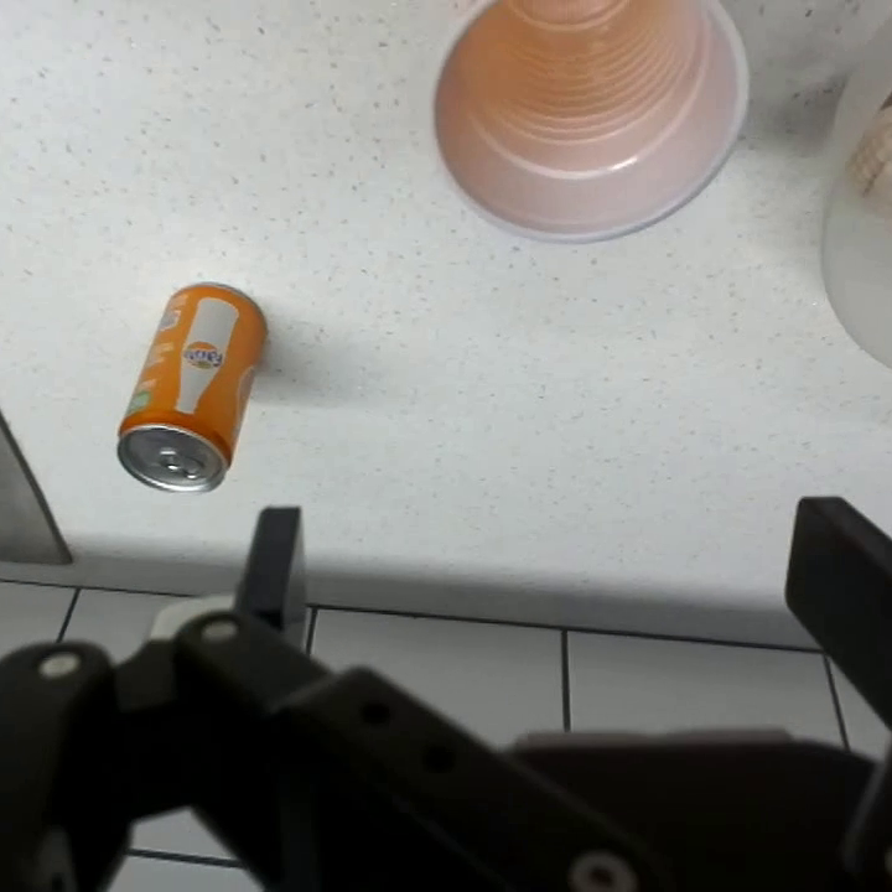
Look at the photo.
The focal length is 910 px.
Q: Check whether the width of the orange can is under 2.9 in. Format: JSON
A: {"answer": true}
